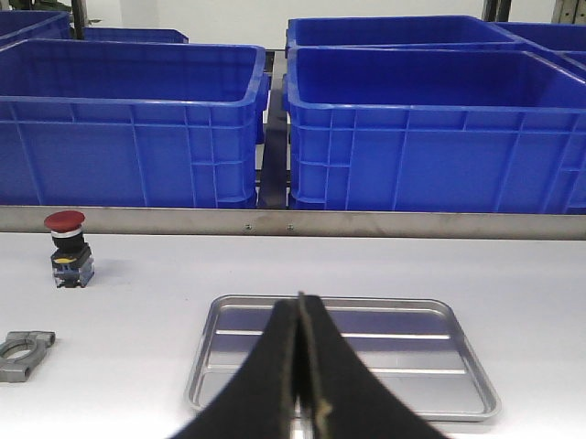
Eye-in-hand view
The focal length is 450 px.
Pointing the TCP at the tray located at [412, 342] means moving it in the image down.
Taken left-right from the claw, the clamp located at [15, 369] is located 220mm to the left.
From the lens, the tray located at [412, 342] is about 408mm away.
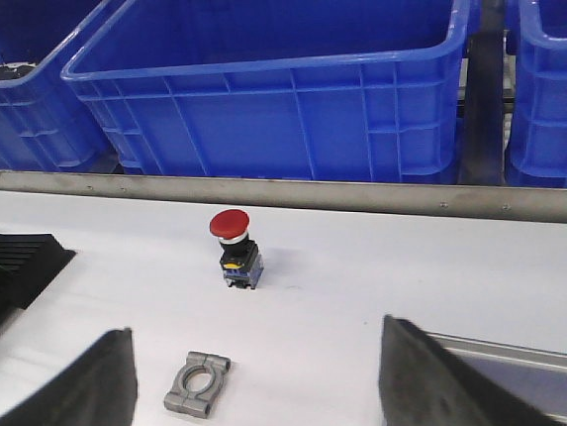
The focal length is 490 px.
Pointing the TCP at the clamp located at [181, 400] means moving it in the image down.
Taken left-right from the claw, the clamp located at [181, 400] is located 57mm to the left.
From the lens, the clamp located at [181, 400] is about 389mm away.
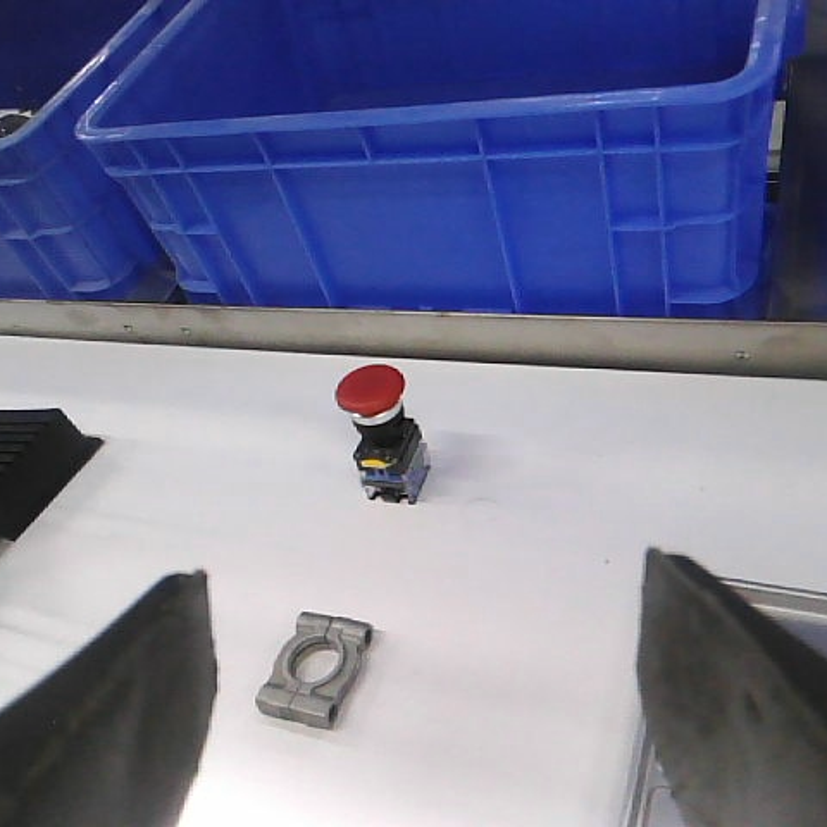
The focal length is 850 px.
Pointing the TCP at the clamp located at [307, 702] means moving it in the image down.
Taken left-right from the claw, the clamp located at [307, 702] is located 50mm to the left.
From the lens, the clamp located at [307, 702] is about 384mm away.
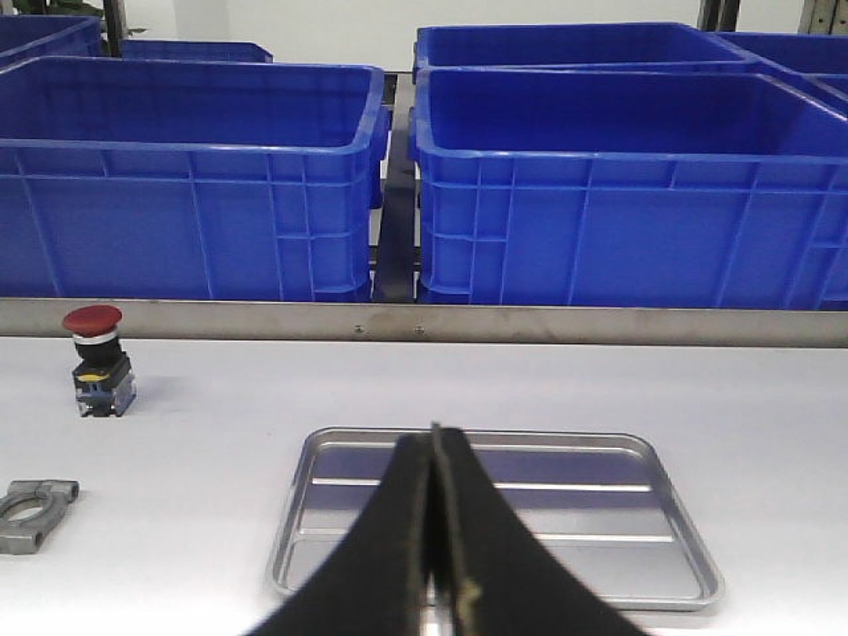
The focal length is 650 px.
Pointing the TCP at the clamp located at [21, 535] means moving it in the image down.
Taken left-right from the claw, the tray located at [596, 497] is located 105mm to the right.
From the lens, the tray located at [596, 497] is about 407mm away.
